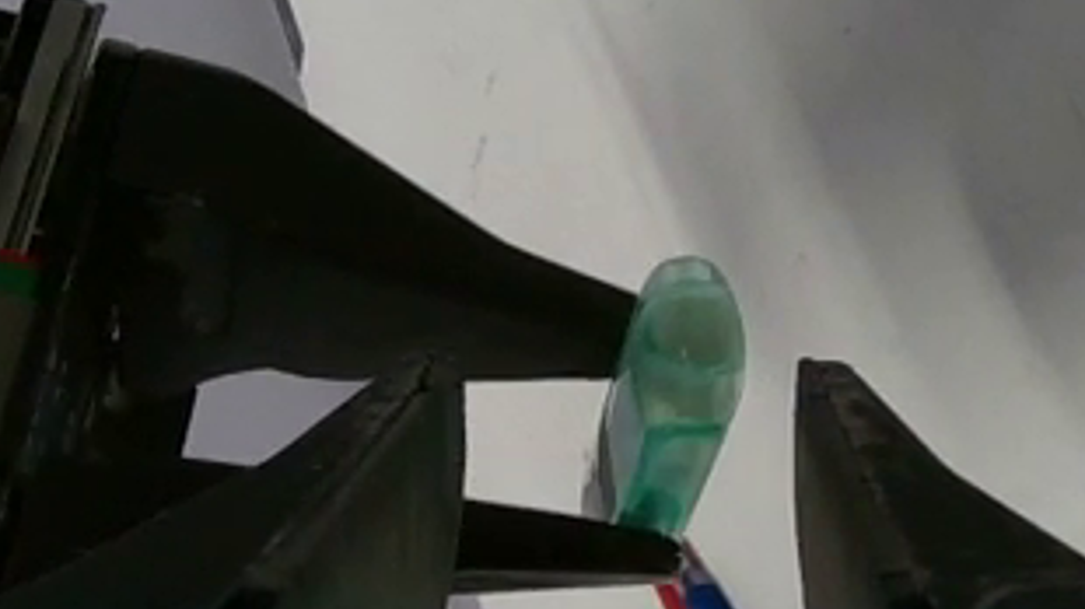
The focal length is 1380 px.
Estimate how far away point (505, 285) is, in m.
0.18
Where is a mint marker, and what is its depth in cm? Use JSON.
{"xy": [673, 397], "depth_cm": 15.4}
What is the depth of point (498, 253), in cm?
17.9
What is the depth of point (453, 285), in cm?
17.6
